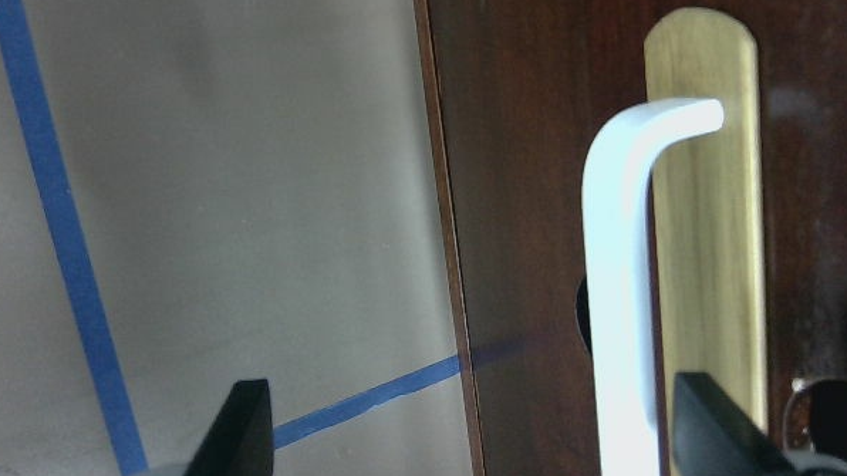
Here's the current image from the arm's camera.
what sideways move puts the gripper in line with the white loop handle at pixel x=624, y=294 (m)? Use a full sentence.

The side-to-side move that centers the gripper on the white loop handle at pixel x=624, y=294 is 0.036m to the right.

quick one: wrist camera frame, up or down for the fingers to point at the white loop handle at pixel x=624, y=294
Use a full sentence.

In this camera frame, the fingers aim at the white loop handle at pixel x=624, y=294 once they move up.

